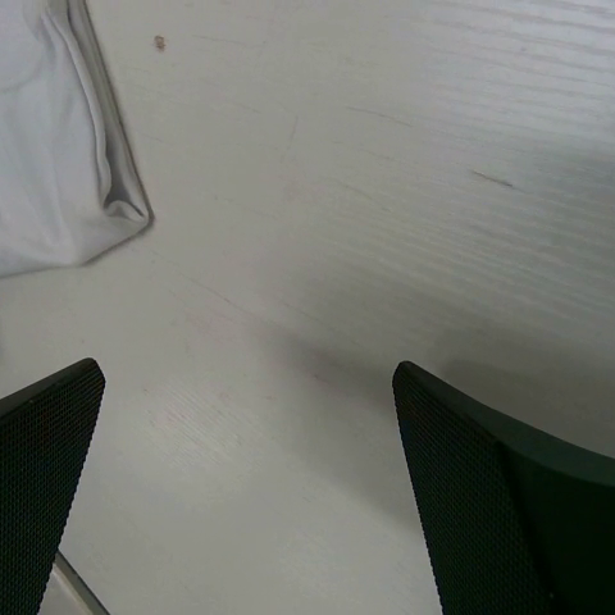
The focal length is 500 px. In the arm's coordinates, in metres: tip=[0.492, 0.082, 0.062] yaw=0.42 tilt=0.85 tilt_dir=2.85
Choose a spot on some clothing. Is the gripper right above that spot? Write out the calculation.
Clothing: pixel (12, 168)
Where the gripper would land: (338, 324)
Error right in the picture: about -0.241 m
Error up in the picture: about 0.040 m
Picture right, in the arm's axes = (cos(yaw), sin(yaw)) = (cos(0.42), sin(0.42)) = (0.913, 0.408)
Picture up, in the arm's axes = (-sin(yaw), cos(yaw)) = (-0.408, 0.913)
Move = error right * picture right + error up * picture up = -0.241 * (0.913, 0.408) + 0.040 * (-0.408, 0.913) = (-0.236, -0.062) m
Target = tip + move = (0.492, 0.082) + (-0.236, -0.062) = (0.256, 0.020) m
Length of the move = sqrt((-0.236)^2 + (-0.062)^2) = 0.244 m
Lined up (within 0.02 m)? 0.244 >= 0.02, so no
